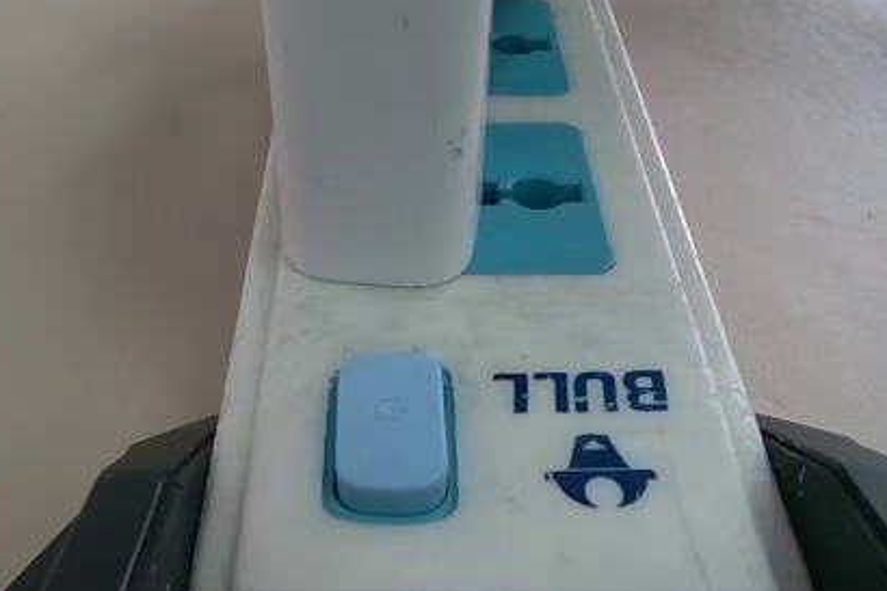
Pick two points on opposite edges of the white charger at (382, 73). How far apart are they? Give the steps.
Actual size ≈ 2.3 cm
Opposite edges: (269, 73), (487, 73)
Apparent size = 487 − 269 = 218 px
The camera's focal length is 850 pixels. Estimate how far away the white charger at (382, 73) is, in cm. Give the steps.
Depth = focal length × actual size ÷ apparent size = 850 × 2.3 ÷ 218 = 9.0 cm
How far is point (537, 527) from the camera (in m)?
0.081
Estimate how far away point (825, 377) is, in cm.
14.1
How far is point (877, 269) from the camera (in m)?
0.160
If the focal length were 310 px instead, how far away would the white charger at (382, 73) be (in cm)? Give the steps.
Depth = focal length × actual size ÷ apparent size = 310 × 2.3 ÷ 218 = 3.3 cm
